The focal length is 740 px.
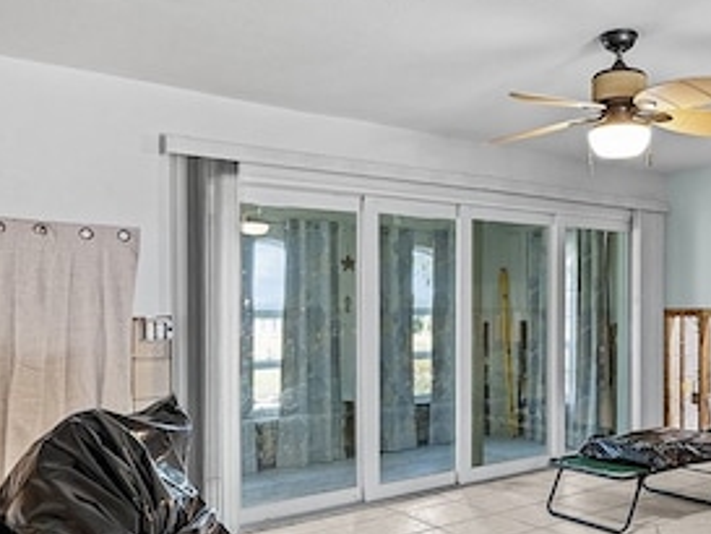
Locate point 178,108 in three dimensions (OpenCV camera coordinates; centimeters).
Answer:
(-89, -84, 448)

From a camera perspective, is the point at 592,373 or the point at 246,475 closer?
the point at 246,475

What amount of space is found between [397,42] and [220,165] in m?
1.45

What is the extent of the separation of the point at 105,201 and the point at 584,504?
10.6 feet

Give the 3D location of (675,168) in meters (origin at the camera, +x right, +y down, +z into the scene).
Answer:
(2.71, -0.85, 5.96)

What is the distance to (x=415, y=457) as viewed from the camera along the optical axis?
5243 mm

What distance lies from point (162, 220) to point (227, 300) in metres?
0.54

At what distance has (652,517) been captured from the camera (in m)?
4.05

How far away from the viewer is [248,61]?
13.0ft

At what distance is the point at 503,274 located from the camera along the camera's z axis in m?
5.67

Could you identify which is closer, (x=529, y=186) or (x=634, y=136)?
(x=634, y=136)

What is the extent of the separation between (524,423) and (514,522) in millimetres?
1687

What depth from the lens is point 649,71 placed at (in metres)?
3.58

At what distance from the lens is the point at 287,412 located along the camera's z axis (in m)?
4.94

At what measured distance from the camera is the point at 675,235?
20.3ft

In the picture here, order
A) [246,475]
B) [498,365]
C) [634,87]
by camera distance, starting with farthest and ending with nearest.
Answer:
[498,365] > [246,475] > [634,87]

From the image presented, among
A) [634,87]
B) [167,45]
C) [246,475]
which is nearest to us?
[634,87]

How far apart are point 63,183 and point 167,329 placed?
88cm

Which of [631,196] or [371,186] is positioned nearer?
[371,186]

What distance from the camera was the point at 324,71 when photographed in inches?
159

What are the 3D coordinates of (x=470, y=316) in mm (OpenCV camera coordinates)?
(845, 361, 5329)

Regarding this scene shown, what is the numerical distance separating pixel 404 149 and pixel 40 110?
2.05 metres

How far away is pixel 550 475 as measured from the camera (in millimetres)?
5394
